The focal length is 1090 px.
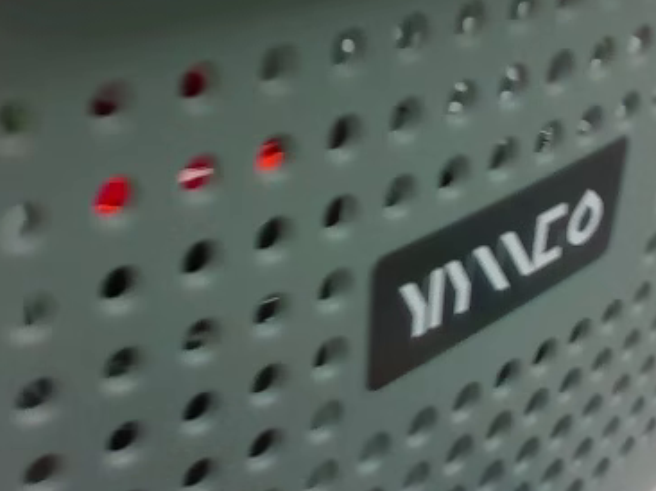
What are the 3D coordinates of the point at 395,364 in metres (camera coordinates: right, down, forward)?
(0.009, 0.017, 0.153)

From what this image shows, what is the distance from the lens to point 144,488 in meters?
0.13

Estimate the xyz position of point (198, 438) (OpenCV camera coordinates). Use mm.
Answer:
(-16, 24, 132)

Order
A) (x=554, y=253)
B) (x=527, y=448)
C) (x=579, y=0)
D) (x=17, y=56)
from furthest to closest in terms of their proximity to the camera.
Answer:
(x=527, y=448) > (x=554, y=253) > (x=579, y=0) > (x=17, y=56)

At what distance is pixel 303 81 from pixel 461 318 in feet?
0.18

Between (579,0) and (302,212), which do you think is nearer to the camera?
(302,212)

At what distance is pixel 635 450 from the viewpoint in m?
0.24

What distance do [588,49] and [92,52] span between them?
0.270 feet

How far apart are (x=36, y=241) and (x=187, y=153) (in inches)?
0.72

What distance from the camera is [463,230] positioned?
152mm

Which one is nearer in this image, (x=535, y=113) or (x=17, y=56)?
(x=17, y=56)

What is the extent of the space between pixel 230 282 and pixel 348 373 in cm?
2.9

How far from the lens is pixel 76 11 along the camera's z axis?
0.10m

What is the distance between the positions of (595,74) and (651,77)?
0.67 inches

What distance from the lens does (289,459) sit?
146mm

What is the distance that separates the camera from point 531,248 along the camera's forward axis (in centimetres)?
16.6

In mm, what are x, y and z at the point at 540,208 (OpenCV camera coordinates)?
(31, -5, 164)

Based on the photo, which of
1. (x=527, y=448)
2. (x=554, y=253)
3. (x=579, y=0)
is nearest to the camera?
(x=579, y=0)

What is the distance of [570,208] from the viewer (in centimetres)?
17.0

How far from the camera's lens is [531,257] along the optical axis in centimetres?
16.7

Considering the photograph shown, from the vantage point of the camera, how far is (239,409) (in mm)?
135
